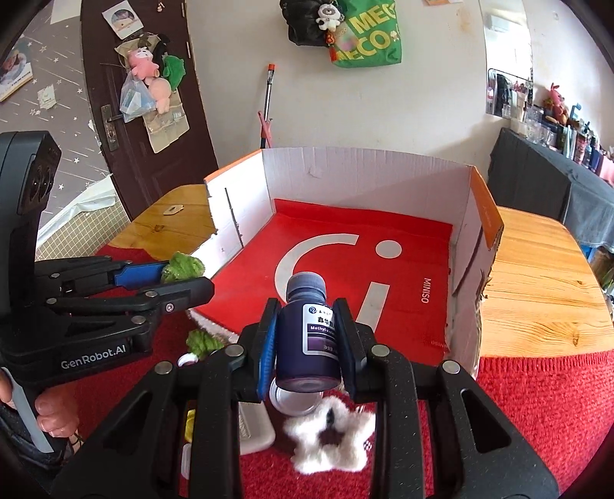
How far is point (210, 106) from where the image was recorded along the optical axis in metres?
1.352

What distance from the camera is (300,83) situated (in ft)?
3.538

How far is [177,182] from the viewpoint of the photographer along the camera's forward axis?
1.355 meters

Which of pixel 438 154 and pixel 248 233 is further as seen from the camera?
pixel 438 154

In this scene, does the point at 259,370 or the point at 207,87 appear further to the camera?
the point at 207,87

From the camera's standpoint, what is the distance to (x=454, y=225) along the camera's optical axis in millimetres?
235

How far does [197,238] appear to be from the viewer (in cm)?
35.9

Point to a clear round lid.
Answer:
[295,399]

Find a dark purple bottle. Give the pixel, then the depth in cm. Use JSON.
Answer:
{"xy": [307, 338], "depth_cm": 8.8}

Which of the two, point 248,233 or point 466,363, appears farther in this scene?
point 248,233

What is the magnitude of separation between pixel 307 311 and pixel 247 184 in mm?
237

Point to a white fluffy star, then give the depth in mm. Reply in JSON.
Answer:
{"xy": [329, 433], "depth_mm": 123}

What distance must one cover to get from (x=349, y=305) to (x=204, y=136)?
169.6 cm

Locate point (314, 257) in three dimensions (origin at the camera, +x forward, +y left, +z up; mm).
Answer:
(279, -11, -14)

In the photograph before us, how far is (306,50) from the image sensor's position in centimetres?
93.3

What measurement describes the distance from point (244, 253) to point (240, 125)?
1387 mm

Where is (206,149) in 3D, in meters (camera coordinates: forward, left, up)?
(1.521, 0.720, 0.693)

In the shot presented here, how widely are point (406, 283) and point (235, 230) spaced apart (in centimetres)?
21.8

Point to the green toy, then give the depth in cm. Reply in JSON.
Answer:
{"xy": [182, 264], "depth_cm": 14.5}

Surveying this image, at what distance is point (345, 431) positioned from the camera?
122mm

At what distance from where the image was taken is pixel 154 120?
102.0cm
